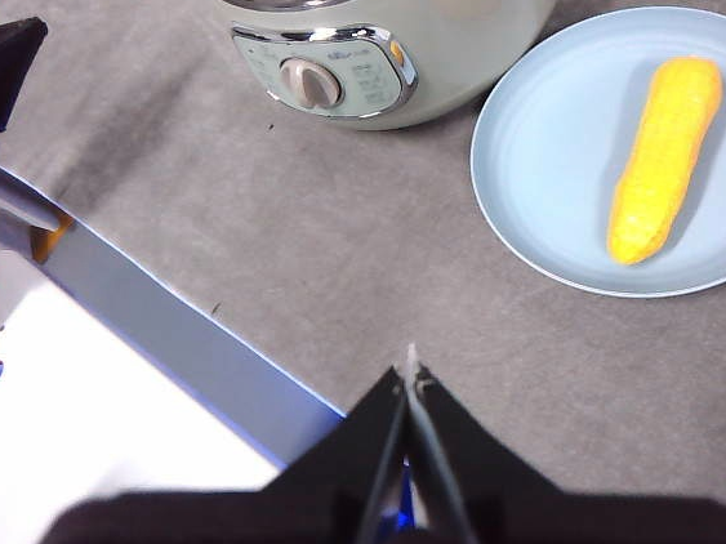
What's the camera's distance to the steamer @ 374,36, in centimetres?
33.1
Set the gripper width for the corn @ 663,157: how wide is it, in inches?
1.4
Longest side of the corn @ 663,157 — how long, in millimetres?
128
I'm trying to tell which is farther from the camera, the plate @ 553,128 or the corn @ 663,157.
plate
